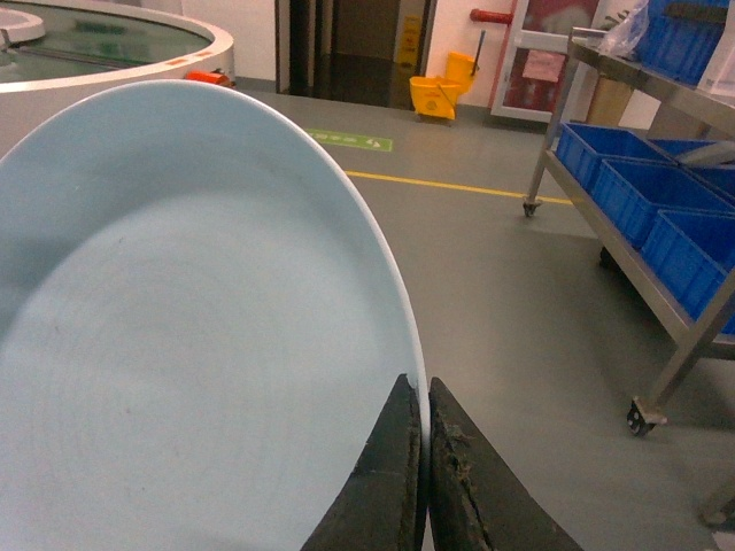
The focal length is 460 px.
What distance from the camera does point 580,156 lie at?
81.56 inches

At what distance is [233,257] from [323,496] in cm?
6.8

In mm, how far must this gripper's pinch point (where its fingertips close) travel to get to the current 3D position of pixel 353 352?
20

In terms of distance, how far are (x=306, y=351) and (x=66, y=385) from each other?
0.271 ft

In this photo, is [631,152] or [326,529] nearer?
[326,529]

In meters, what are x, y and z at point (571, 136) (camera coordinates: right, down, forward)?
(0.944, -0.711, 2.174)

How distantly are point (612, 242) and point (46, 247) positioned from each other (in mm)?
1811

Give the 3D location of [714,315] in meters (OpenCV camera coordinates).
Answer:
(0.854, 0.075, 1.137)

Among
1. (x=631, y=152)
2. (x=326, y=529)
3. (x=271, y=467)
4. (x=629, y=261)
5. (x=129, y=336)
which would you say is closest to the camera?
(x=326, y=529)

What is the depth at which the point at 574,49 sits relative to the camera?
2.140 meters

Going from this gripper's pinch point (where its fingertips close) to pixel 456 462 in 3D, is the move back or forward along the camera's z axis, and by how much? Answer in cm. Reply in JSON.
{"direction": "back", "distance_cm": 2.9}

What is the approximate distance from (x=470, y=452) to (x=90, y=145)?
0.136 meters

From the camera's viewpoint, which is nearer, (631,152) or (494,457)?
(494,457)

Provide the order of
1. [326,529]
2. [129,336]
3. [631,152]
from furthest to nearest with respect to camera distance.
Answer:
1. [631,152]
2. [129,336]
3. [326,529]

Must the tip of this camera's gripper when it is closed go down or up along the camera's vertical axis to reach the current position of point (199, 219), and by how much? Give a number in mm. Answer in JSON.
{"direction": "up", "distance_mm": 43}

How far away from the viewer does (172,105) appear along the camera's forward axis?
0.124 meters

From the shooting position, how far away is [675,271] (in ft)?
4.474

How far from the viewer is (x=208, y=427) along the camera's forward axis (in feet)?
0.413

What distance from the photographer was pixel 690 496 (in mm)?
1257

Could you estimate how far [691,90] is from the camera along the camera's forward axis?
1371 millimetres

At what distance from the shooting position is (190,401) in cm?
12.9

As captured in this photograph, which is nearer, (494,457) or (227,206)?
(494,457)

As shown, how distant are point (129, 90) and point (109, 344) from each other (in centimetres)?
7.5

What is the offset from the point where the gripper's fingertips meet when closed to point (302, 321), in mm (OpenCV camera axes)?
(-27, -13, 19)

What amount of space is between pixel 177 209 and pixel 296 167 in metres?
0.049

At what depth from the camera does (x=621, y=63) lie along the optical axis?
173.9cm

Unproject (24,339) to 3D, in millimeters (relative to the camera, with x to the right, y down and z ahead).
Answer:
(-111, 17, 147)
